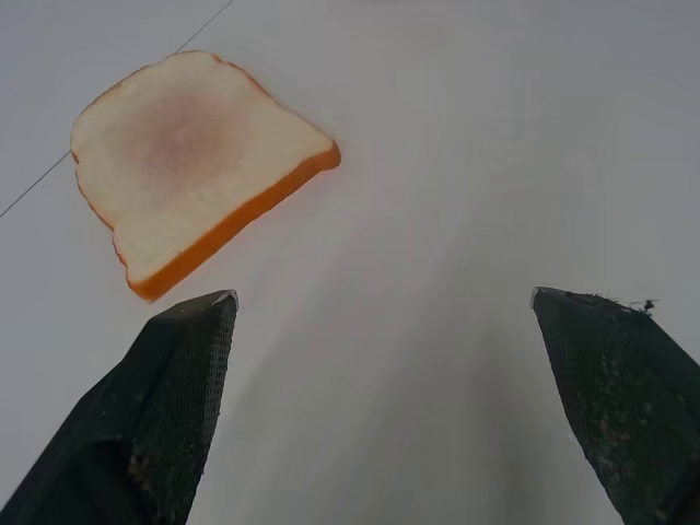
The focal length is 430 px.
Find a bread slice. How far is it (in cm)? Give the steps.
Pixel: (186, 152)
Opposite edges: (100, 217), (267, 94)
Apparent size = √((267 − 100)² + (217 − 94)²) = 207 px
True size ≈ 10.4 cm
Distance = focal length × true size ÷ apparent size = 430 × 10.4 ÷ 207 = 21.6 cm
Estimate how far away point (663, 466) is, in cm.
6.1
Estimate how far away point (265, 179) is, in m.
0.20
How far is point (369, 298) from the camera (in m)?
0.17
